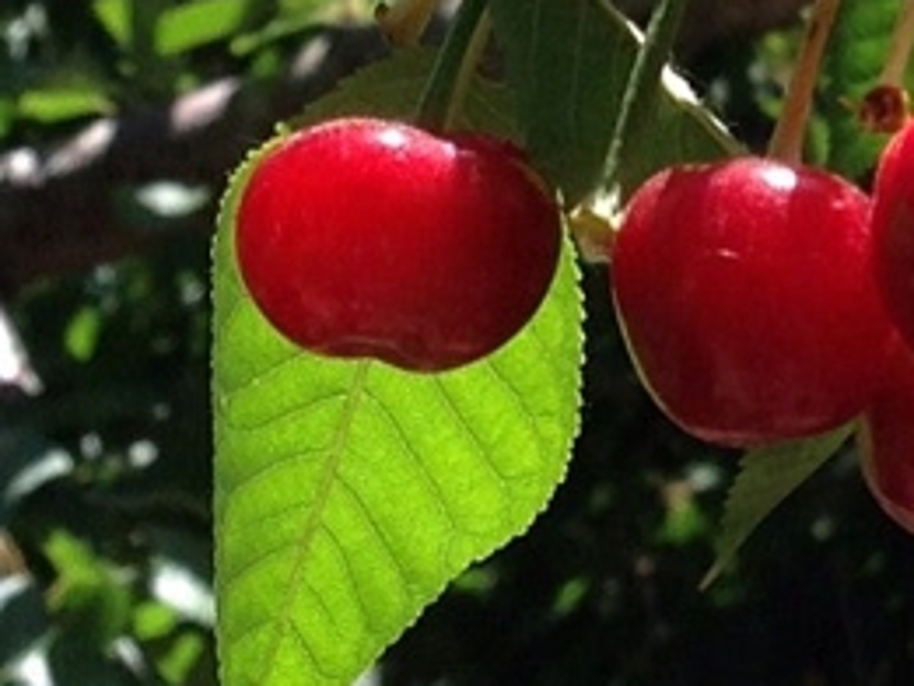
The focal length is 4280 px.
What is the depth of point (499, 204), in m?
0.267
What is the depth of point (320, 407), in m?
0.312
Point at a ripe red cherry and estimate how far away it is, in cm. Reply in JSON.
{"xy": [397, 243], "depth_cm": 26.4}
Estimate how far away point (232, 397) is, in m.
0.311
